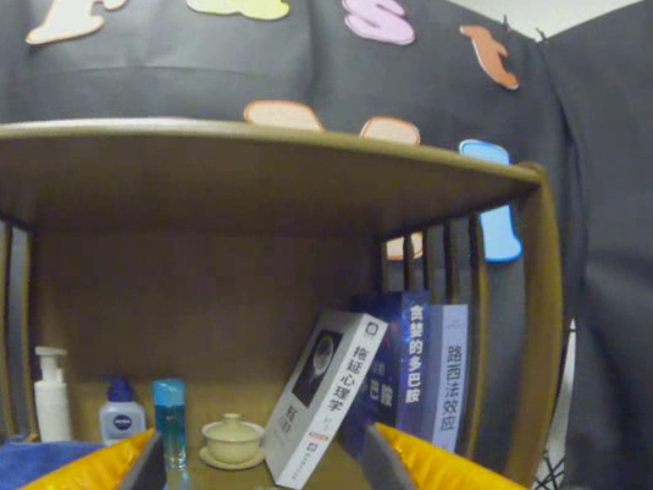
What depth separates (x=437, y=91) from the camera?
2.928 feet

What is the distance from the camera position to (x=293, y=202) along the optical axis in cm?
41.1

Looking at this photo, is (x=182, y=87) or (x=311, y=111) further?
(x=311, y=111)

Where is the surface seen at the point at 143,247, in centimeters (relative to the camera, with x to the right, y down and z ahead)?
(-25.5, 0.0, 52.0)

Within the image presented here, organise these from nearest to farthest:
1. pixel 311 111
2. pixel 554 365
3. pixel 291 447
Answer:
pixel 554 365 → pixel 291 447 → pixel 311 111

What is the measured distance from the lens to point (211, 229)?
52.2 centimetres

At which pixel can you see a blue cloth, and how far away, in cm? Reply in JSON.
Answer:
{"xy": [11, 468], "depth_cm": 22.8}

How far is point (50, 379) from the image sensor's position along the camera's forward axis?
0.375m

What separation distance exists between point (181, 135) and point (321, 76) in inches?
25.03

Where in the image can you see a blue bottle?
[169, 425]

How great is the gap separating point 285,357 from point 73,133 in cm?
45.5

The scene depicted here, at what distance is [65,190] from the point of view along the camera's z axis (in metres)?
0.312

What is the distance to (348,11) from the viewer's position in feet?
2.921

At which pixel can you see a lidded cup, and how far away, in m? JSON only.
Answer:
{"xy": [233, 440], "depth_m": 0.410}

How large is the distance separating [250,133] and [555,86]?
1.423m

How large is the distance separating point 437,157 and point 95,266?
1.518 ft

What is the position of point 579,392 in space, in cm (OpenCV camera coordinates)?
(75.1, 44.9, 90.8)

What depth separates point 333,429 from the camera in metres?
0.395

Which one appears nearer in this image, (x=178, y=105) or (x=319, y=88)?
(x=178, y=105)

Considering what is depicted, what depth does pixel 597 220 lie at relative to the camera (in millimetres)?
978
